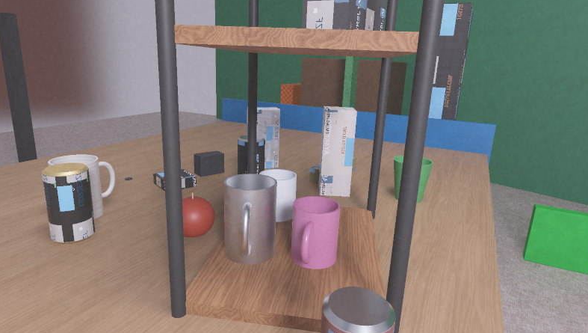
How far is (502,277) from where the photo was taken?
5.704ft

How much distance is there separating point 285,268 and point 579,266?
1.911 meters

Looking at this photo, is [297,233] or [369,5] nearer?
[369,5]

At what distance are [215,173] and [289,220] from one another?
37.8cm

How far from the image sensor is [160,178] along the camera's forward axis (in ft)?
2.846

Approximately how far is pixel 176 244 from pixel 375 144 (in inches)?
17.14

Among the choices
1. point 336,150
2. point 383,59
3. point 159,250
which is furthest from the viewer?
point 336,150

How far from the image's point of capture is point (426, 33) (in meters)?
0.326

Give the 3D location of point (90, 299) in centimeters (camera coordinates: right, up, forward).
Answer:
(-26.0, -17.0, 47.2)

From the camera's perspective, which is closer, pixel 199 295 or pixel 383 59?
pixel 199 295

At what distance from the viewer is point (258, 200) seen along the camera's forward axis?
1.679ft

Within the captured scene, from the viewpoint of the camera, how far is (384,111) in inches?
27.44

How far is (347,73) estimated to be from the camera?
198.7cm

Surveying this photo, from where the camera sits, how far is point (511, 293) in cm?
161.5

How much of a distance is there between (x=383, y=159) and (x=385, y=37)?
0.933 meters

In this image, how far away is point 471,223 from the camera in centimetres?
75.7

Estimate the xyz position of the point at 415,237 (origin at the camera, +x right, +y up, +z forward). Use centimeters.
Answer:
(22.5, -13.1, 68.4)
